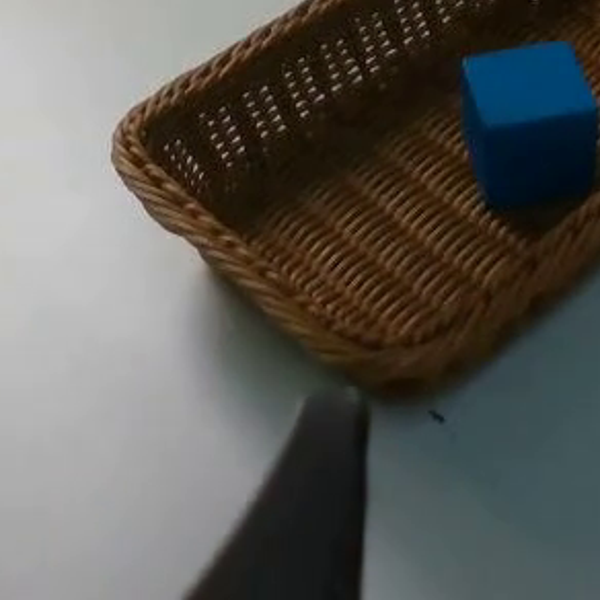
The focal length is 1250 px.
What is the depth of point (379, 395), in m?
0.503
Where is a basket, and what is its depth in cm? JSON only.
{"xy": [286, 323], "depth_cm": 45.8}
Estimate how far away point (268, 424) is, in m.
0.504
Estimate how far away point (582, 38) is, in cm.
64.4
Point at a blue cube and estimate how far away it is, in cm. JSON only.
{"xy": [529, 122], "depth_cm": 52.8}
